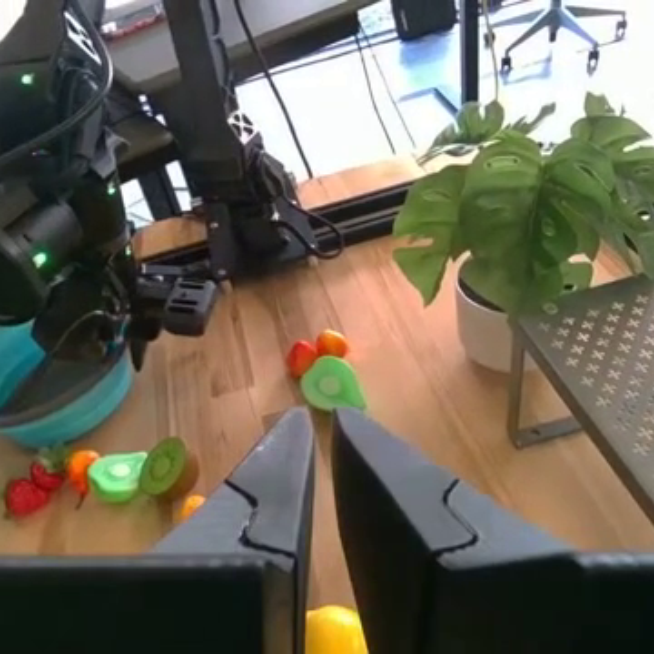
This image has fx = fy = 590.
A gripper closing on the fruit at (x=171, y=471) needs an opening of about 46 mm.
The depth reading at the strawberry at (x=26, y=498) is 508 mm.
